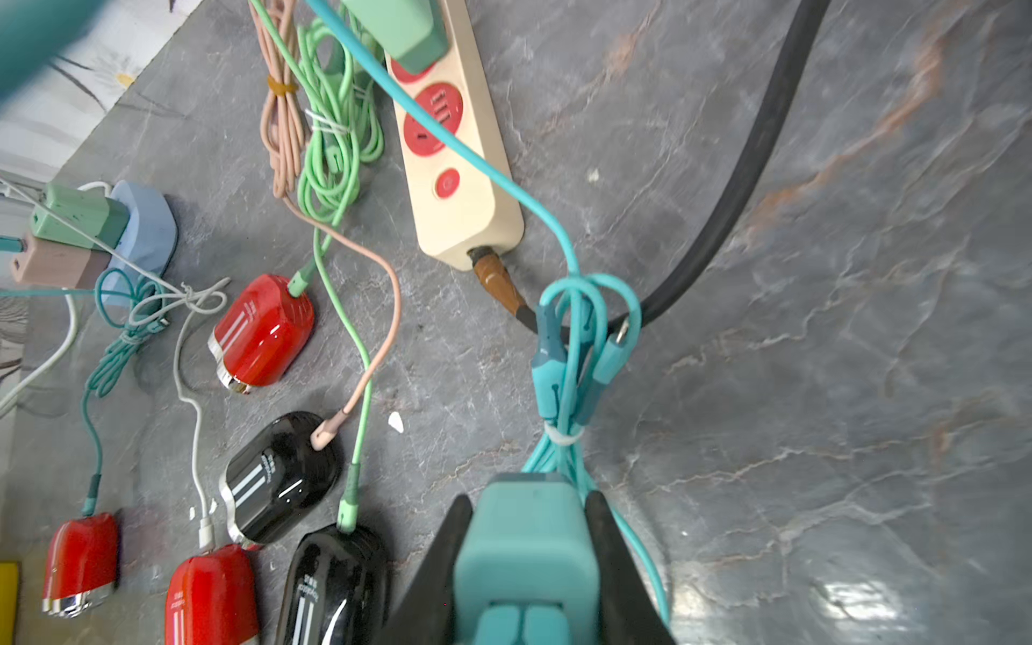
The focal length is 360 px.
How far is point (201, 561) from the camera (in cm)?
22.9
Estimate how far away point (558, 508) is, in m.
0.08
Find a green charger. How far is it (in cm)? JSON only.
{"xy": [94, 211], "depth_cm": 31.3}
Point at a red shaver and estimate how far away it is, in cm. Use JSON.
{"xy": [259, 337], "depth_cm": 22.7}
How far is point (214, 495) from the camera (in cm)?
27.5
